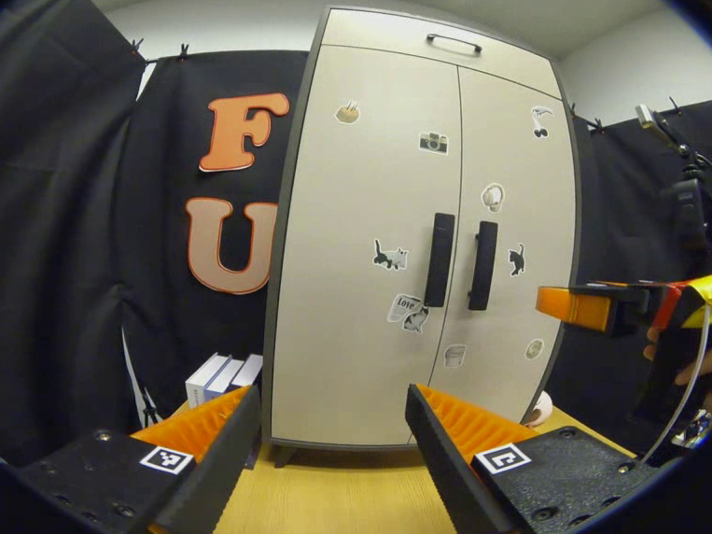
camera to the beige double-door shoe cabinet at pixel (384,184) longer than camera to the spot at pixel (213,113)? -> No
Is the spot at pixel (348,112) at less than 30 cm from the camera? -> No
distance camera the spot at pixel (193,186) -> 83.0 cm
Would the spot at pixel (439,203) be more than 30 cm from the camera in this shot? -> Yes
